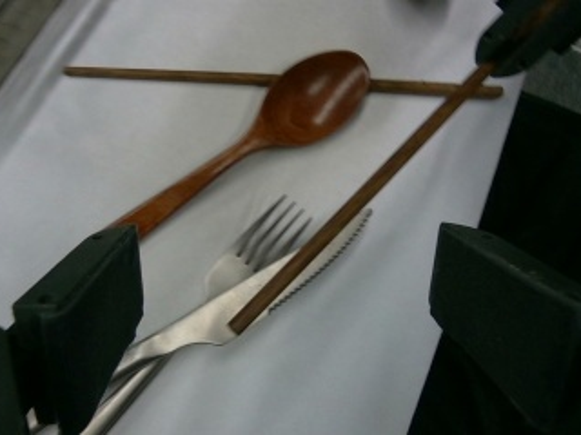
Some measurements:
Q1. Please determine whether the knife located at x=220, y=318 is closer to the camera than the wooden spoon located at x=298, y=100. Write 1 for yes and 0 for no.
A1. 1

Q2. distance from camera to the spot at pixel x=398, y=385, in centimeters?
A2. 19.5

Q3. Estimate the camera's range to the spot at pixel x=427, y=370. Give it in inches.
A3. 7.8

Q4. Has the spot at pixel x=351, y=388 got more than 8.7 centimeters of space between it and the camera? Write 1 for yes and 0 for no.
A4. 1

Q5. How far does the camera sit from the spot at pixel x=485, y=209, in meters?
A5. 0.274

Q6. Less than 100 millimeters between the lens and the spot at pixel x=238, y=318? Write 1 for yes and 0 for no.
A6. 0

